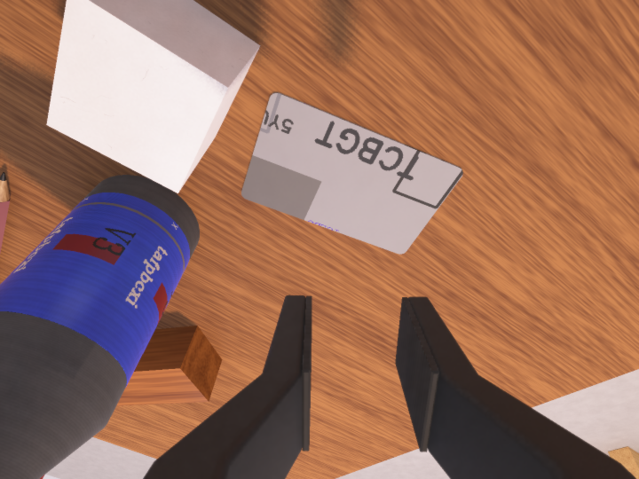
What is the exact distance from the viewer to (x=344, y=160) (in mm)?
166

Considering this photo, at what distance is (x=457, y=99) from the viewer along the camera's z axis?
0.147 m

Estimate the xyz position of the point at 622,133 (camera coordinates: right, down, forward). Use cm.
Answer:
(11.6, -4.0, 14.9)

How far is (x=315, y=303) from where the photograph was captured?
0.755ft

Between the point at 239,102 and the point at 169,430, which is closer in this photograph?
the point at 239,102

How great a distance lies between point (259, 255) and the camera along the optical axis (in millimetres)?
209

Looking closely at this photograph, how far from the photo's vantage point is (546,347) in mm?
236

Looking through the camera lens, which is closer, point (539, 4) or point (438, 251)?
point (539, 4)

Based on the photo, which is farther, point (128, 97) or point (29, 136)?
point (29, 136)

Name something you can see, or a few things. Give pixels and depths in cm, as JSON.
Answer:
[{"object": "block", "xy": [174, 369], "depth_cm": 23.3}, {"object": "bottle", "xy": [85, 318], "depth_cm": 12.9}, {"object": "cube", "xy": [146, 82], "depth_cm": 10.9}, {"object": "card", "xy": [344, 176], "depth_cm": 17.1}]

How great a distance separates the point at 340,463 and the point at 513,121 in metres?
0.355

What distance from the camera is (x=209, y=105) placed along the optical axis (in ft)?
0.367

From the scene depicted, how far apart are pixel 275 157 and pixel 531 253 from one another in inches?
5.16

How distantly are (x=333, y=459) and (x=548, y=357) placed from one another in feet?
0.764

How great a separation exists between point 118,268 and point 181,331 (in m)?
0.120

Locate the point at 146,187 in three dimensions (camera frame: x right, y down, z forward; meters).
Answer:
(-0.079, -0.024, 0.179)

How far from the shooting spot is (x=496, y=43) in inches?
5.25

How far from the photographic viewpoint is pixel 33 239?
21.7 cm
